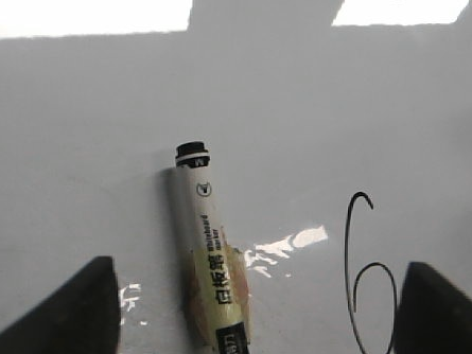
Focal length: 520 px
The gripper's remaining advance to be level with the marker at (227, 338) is 7.9 centimeters.
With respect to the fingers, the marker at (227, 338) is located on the left.
